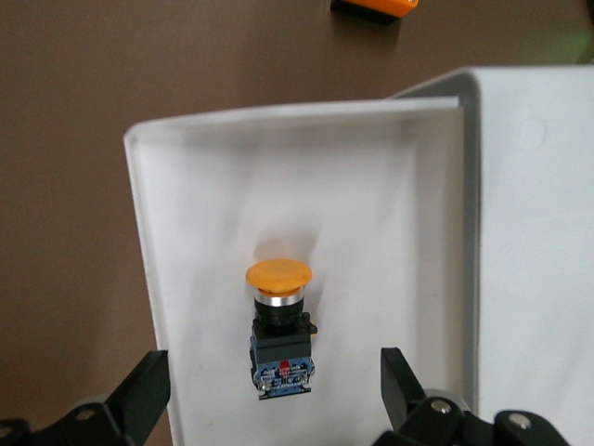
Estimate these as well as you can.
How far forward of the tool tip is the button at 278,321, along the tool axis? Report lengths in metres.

0.050

